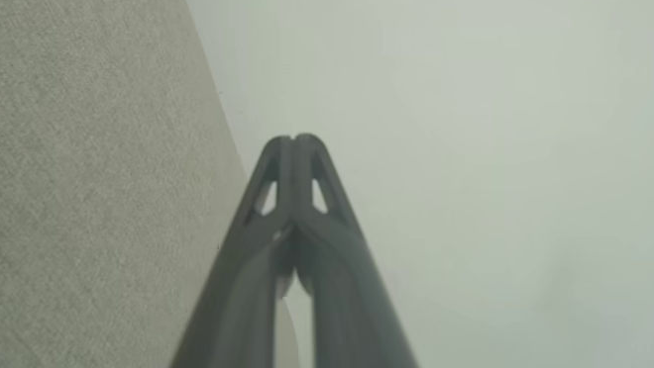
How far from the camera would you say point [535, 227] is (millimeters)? 841 millimeters
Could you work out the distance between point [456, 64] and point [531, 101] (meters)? 0.124 meters
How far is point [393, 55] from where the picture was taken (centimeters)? 64.1 centimeters
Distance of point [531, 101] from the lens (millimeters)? 679 millimeters
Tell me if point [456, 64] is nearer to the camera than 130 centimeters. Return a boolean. True
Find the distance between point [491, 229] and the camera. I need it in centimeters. 85.3 centimeters
